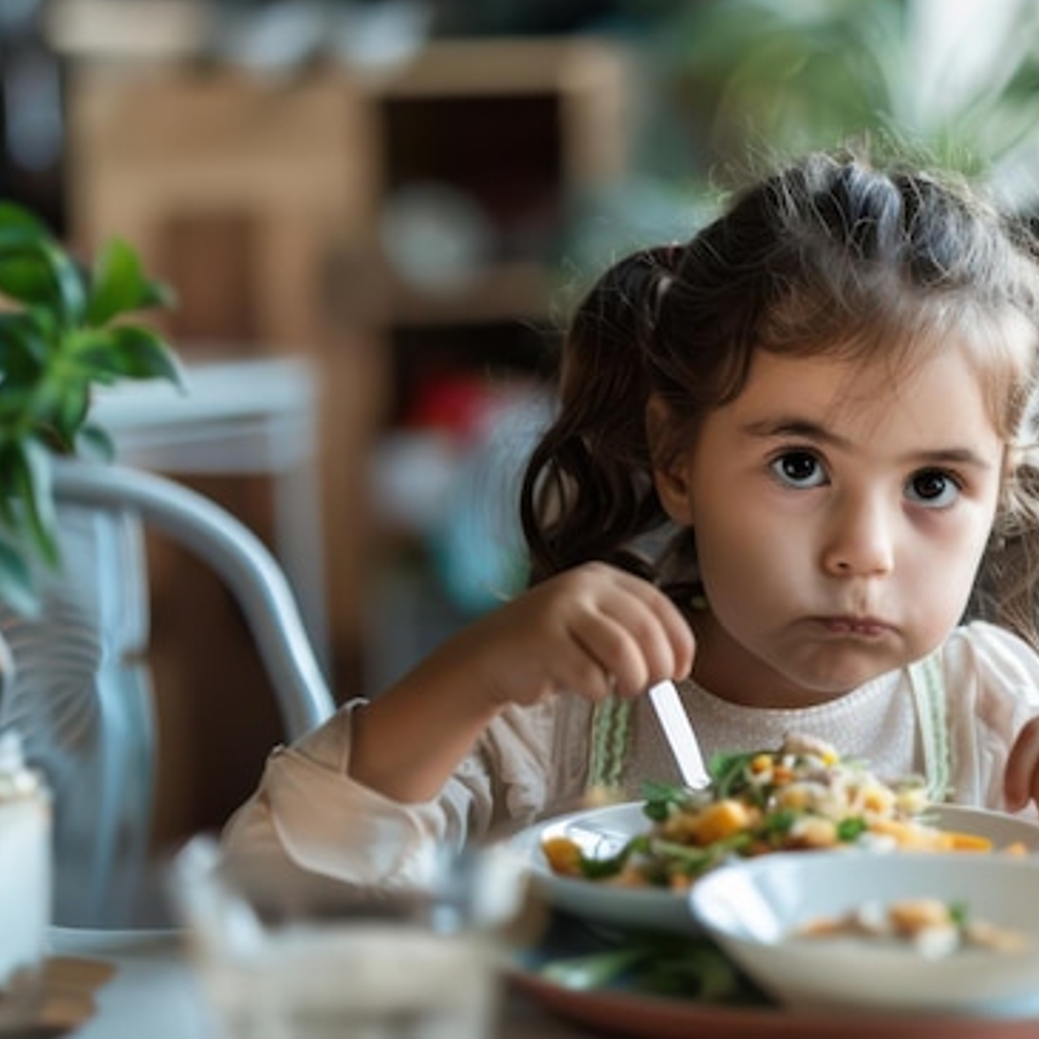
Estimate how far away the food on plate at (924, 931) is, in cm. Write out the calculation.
Endpoints: (818, 918), (1023, 948)
Physical size ≈ 7.1 cm
Size in pixels = √((1023 - 818)² + (948 - 918)²) = 207 px
Focal length ≈ 2420 px
Depth = focal length × physical size / size in pixels = 2420 × 7.1 / 207 = 83.0 cm
